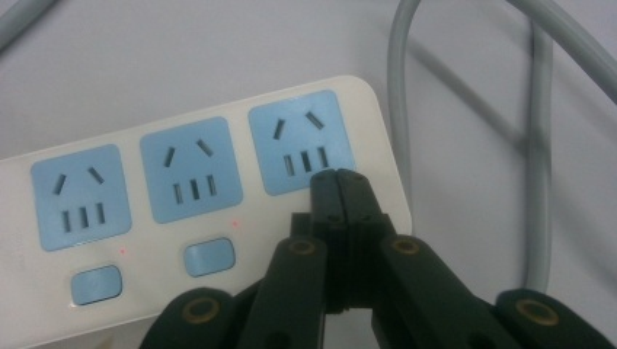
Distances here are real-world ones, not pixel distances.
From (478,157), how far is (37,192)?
18.3 cm

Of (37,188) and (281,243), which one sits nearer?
(281,243)

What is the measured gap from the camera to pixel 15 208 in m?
0.12

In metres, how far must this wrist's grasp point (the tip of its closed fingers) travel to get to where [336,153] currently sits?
0.01

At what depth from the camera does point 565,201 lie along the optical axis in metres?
0.14

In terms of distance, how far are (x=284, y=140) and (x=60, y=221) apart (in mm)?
88

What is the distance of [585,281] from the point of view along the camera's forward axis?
138 millimetres

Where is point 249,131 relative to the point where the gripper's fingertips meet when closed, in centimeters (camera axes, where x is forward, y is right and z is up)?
(0.6, -3.1, 2.3)

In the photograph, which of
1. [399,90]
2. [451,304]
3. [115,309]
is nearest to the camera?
[451,304]

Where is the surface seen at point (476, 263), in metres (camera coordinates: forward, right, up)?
(0.140, 0.075, -0.040)

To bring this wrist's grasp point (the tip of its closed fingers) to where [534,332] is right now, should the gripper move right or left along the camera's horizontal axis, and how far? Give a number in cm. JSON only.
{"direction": "right", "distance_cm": 2.8}

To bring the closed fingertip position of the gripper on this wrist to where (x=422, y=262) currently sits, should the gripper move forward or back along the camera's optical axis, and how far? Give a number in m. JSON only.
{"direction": "back", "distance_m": 0.047}

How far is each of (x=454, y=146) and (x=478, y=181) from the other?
0.02 m

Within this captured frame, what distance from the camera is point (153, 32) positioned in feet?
0.51

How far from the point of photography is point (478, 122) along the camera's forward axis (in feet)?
0.48

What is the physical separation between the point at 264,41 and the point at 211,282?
0.11 m

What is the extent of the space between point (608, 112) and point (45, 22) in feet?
0.91

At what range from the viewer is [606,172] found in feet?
0.47

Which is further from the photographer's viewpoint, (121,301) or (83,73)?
(83,73)

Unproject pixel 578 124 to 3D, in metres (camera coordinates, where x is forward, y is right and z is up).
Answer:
(0.147, 0.127, 0.023)

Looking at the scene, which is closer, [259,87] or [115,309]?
[115,309]

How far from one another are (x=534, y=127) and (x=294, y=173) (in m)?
0.11

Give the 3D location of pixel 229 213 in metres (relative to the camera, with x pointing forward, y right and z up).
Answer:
(0.115, -0.029, -0.014)

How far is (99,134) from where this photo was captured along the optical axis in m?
0.15

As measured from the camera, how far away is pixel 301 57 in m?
0.15

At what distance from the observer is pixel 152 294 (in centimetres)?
11.3

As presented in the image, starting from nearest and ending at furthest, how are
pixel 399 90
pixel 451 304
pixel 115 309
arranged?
pixel 451 304
pixel 115 309
pixel 399 90
